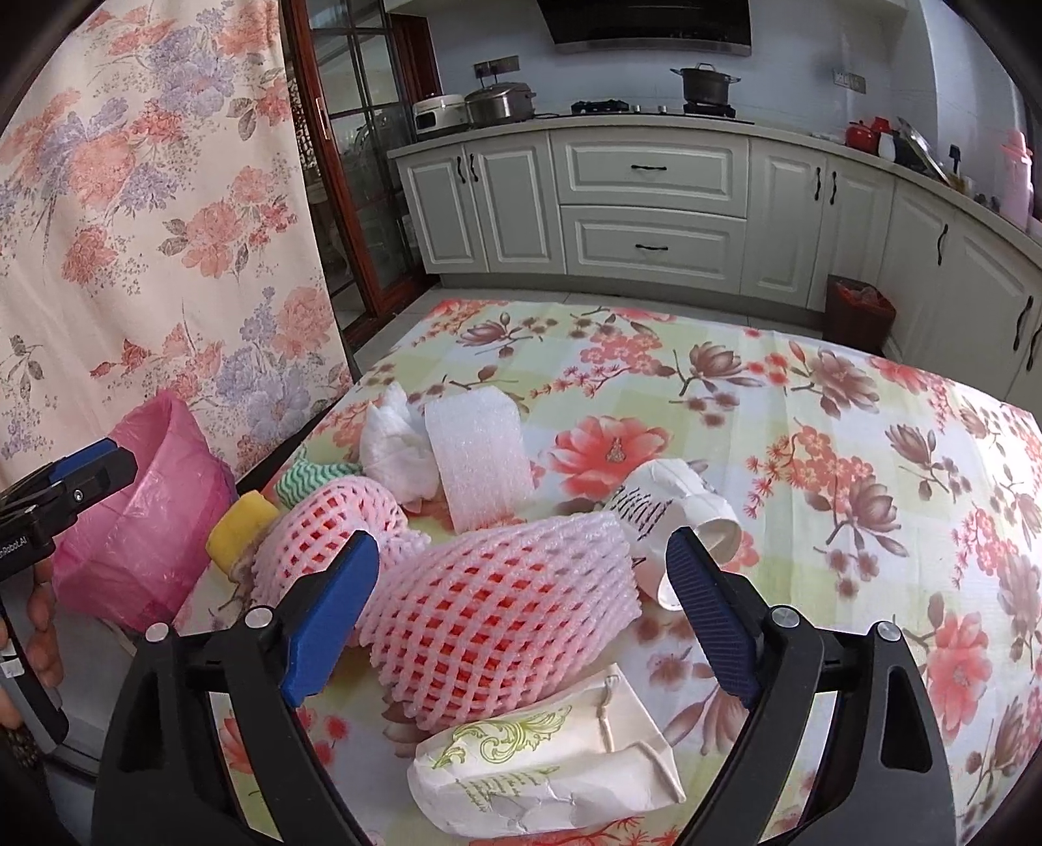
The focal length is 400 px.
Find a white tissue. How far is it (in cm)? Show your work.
Position in the image: (396, 453)
Edge pixels: (381, 403), (413, 512)
Size in the image = √((413 − 381)² + (512 − 403)²) = 114 px
Physical size ≈ 7.2 cm
Depth = focal length × physical size ÷ size in the image = 400 × 7.2 ÷ 114 = 25.3 cm
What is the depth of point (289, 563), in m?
0.16
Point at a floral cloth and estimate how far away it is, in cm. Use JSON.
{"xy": [200, 298], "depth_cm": 40.4}
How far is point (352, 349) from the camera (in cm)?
167.9
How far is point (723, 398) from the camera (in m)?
0.28
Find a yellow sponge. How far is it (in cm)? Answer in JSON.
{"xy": [251, 515], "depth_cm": 19.2}
